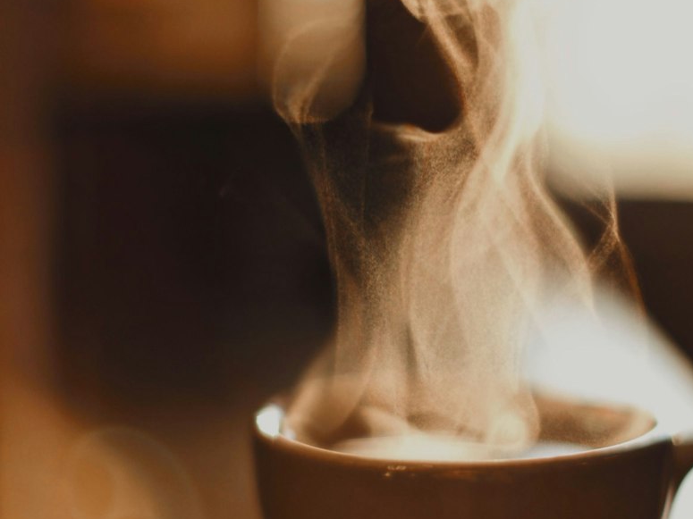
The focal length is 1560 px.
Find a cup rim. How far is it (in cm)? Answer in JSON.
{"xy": [477, 464], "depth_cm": 33.8}
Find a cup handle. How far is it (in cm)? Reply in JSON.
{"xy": [679, 472], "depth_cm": 38.2}
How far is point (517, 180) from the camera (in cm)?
45.7
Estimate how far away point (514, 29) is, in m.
0.490
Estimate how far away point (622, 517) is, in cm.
35.0
